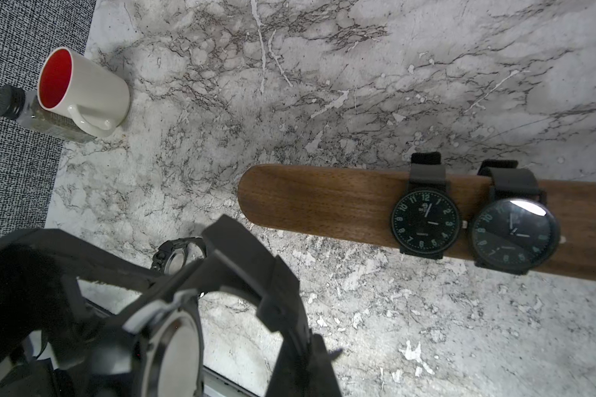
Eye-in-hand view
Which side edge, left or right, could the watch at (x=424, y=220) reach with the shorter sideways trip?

right

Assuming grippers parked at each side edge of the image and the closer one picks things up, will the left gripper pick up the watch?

no

